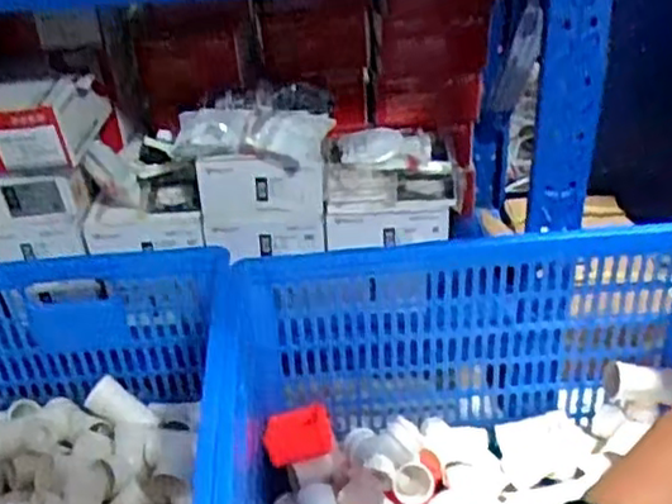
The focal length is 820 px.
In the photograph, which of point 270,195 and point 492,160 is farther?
point 492,160

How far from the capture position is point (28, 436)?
1073 mm

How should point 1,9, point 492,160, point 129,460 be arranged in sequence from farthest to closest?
1. point 492,160
2. point 129,460
3. point 1,9

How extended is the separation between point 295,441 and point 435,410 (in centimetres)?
27.3

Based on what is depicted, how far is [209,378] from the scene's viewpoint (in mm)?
1195

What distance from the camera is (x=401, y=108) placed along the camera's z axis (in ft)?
4.441

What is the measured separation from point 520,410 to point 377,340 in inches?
10.60

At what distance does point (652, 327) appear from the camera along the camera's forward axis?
1.177 m

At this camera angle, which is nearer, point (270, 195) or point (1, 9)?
point (1, 9)

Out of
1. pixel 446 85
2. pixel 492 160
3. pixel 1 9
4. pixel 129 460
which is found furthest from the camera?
pixel 492 160

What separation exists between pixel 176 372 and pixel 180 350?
4.0 cm

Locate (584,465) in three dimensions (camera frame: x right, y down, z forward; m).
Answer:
(0.359, 0.309, 1.203)

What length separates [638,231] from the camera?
3.601 ft

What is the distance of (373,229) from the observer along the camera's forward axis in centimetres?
120.2

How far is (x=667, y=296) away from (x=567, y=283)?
136mm

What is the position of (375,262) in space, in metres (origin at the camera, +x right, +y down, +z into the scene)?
(0.053, 0.015, 1.110)

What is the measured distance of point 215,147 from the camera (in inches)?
42.58

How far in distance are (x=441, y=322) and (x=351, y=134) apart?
0.985ft

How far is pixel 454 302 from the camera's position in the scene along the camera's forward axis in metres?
1.162

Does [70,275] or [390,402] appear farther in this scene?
[390,402]

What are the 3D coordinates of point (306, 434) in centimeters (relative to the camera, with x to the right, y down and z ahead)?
(-4.2, 26.1, 116.7)

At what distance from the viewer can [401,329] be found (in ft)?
3.925

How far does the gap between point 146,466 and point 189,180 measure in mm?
395
